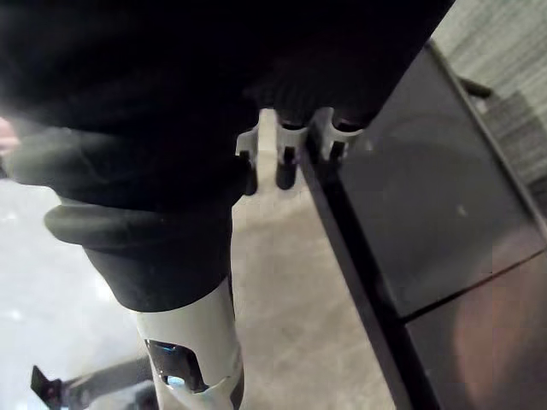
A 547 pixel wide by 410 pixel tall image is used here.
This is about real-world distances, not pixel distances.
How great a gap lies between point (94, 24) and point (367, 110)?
0.092 metres

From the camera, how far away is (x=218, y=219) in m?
0.066

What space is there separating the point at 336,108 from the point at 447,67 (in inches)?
19.77

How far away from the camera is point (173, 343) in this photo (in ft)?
0.253

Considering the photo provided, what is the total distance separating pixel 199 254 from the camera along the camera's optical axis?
66mm

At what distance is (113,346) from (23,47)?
669mm

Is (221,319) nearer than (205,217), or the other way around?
(205,217)

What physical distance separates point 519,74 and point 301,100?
2.453 feet

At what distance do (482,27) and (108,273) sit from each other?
2.810 feet

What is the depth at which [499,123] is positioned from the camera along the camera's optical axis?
0.583 meters

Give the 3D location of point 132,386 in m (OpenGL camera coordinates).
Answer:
(-0.282, -0.361, -0.539)

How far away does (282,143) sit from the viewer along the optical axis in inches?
6.69

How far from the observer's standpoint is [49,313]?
1.750 feet

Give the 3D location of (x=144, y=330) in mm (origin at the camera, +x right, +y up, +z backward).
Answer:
(-36, -34, -76)

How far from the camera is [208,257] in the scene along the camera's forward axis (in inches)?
2.73

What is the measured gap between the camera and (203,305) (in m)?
0.076

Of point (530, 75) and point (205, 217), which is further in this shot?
point (530, 75)

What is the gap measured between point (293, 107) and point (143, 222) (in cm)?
5.1

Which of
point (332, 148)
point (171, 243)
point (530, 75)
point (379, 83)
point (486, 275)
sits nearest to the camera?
point (171, 243)

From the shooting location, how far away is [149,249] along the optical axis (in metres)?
0.060

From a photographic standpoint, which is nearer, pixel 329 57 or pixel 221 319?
pixel 329 57

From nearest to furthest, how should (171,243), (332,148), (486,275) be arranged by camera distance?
(171,243), (332,148), (486,275)

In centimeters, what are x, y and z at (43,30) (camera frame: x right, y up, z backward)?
(-3.0, 2.4, -3.3)
